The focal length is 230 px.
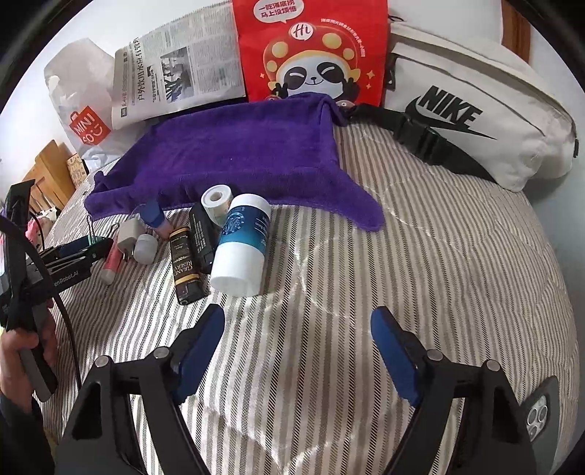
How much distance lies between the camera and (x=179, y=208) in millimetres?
223

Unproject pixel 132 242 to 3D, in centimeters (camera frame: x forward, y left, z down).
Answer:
(18.1, 16.4, -0.6)

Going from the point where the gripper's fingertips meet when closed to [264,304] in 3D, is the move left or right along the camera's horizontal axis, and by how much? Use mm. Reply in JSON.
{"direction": "left", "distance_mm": 24}

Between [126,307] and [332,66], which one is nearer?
[126,307]

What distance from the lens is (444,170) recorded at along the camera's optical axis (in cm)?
23.9

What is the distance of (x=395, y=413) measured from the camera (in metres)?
0.104

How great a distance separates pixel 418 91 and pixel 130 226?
406 millimetres

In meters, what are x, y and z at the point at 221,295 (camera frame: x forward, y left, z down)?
(0.163, 0.059, 0.036)

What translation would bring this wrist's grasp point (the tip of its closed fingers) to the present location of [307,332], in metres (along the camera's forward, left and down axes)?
(0.013, -0.006, 0.019)

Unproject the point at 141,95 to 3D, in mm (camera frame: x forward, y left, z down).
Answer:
(272, 294, -289)

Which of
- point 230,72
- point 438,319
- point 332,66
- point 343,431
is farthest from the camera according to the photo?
point 230,72

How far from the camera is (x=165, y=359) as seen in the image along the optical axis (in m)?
0.064

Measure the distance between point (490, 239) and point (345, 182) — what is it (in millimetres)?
170

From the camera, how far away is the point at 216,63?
26.1 cm

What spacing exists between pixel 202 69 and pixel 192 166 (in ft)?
0.643

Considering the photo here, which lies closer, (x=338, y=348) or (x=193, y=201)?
(x=338, y=348)

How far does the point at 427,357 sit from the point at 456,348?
0.092 m

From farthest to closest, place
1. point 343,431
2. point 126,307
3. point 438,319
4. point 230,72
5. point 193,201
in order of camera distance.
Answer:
point 230,72 > point 193,201 > point 126,307 > point 438,319 > point 343,431

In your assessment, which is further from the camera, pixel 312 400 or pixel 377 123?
pixel 377 123

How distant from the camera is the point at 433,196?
0.688 ft

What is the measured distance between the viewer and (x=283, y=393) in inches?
4.69

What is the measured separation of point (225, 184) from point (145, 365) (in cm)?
16.7

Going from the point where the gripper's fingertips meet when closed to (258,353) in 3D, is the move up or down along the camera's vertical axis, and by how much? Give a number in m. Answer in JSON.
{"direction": "down", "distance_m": 0.033}

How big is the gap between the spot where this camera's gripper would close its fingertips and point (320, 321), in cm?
2.6

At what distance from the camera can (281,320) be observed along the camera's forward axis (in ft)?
0.490

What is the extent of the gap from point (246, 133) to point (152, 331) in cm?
29.0

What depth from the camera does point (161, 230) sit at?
0.186 metres
